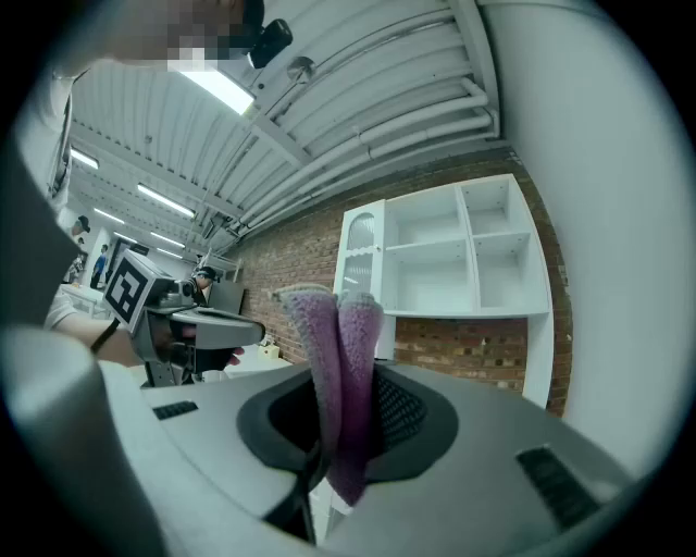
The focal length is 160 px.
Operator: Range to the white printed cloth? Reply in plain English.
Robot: I'd need a view that shows the white printed cloth, and this one doesn't.
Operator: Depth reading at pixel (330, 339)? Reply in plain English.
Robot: The camera is 78 millimeters from pixel (330, 339).
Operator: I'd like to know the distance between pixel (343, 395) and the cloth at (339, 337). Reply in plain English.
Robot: Looks like 35 millimeters.
